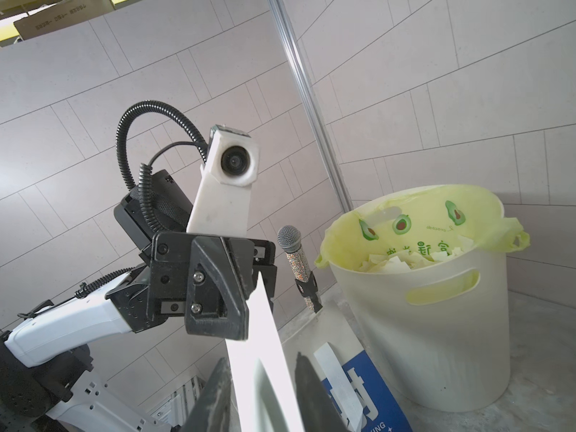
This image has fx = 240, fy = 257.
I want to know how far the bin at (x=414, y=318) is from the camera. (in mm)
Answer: 357 mm
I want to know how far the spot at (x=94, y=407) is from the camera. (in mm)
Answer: 344 mm
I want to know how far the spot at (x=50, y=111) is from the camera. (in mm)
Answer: 529 mm
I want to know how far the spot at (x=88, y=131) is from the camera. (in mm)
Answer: 566 mm
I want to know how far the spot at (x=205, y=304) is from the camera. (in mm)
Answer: 162 mm
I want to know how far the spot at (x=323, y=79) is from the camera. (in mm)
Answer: 736 mm
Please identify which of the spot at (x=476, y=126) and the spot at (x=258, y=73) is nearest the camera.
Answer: the spot at (x=476, y=126)
